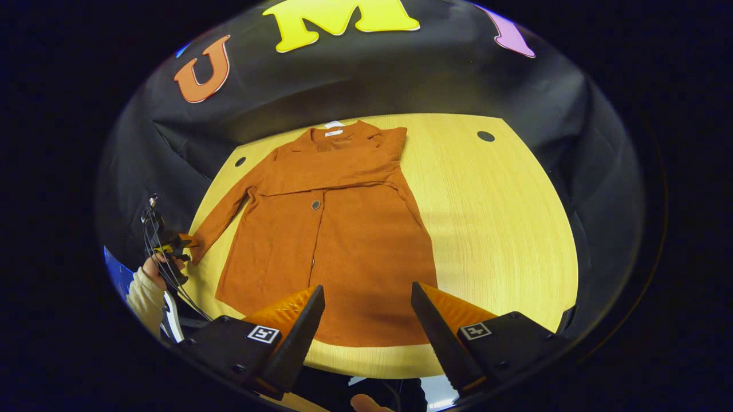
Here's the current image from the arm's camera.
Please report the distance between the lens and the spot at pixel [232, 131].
528 mm
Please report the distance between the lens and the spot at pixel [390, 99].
472 mm
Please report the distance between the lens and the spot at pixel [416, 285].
145 mm
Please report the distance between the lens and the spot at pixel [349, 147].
457 mm
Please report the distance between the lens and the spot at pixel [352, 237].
327 mm
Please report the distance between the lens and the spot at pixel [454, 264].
275 mm
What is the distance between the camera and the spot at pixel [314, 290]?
132 mm
